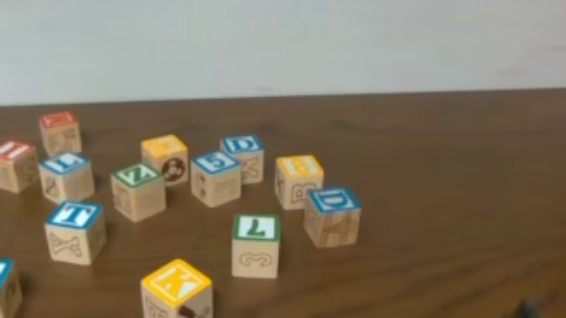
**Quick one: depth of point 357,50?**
Around 0.630 m.

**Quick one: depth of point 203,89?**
Around 0.617 m.

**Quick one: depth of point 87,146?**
Around 0.512 m.

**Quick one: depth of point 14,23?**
Around 0.545 m.

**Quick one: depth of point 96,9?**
Around 0.555 m.

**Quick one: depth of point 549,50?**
Around 0.673 m.

